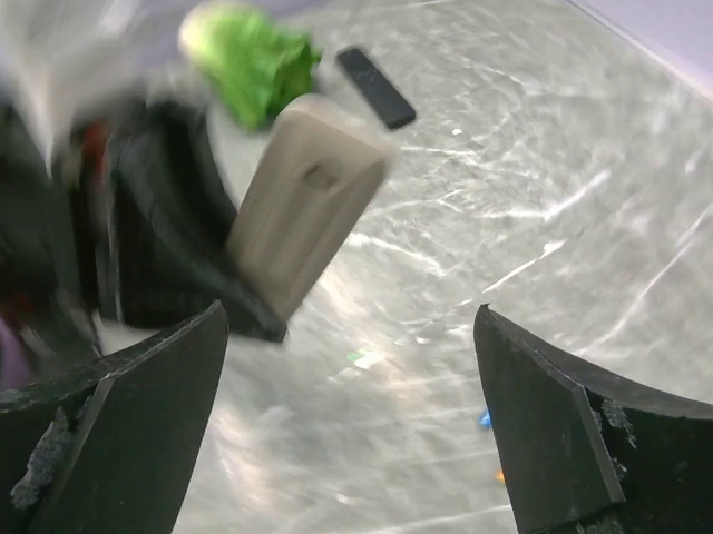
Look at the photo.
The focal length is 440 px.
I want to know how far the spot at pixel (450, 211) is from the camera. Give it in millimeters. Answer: 456 millimetres.
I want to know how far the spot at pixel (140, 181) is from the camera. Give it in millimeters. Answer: 165 millimetres.
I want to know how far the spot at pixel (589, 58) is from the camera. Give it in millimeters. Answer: 559 millimetres.
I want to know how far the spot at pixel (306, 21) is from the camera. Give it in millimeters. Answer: 630 millimetres.
